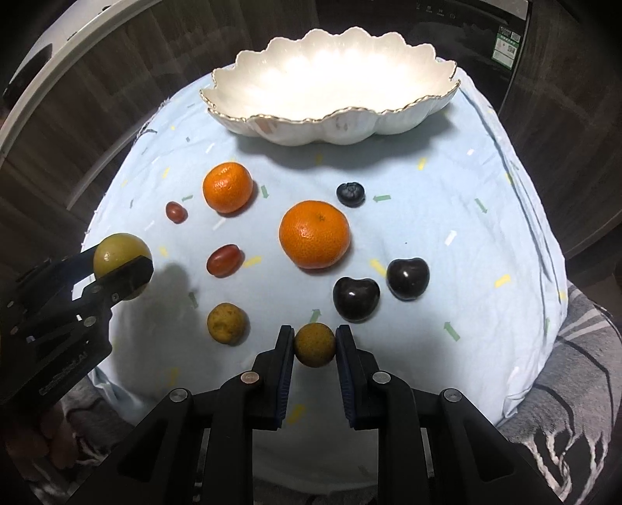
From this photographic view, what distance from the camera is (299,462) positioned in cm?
12.1

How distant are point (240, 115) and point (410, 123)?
0.180m

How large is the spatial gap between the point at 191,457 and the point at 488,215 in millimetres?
235

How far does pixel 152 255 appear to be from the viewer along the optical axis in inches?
7.77

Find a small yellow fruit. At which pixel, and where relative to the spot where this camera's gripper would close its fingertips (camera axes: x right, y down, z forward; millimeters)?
(226, 323), offset (-57, -1, 14)

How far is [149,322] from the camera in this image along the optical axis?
0.171m

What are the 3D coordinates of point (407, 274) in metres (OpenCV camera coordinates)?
(0.056, 0.004, 0.137)

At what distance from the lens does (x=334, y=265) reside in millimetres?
167

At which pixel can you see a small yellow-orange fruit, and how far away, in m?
[314,344], 0.103 m

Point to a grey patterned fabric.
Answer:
(575, 369)

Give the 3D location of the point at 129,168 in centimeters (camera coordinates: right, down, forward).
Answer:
(-28.8, -15.6, 26.5)

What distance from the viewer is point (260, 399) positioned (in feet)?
0.216

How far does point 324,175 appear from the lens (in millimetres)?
198

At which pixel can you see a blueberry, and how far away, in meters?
(351, 194), 0.175 meters

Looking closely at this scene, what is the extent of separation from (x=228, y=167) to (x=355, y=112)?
0.362 feet

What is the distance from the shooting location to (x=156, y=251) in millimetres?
198

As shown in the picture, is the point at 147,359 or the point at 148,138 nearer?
the point at 147,359

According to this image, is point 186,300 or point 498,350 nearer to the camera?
point 498,350

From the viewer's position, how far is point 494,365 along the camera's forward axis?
12.1 cm

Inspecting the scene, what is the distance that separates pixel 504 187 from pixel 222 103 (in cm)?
30.2

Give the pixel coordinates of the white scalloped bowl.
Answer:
(331, 124)

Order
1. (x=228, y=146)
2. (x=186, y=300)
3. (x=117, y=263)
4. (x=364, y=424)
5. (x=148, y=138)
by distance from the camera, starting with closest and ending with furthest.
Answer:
(x=364, y=424) → (x=117, y=263) → (x=186, y=300) → (x=228, y=146) → (x=148, y=138)
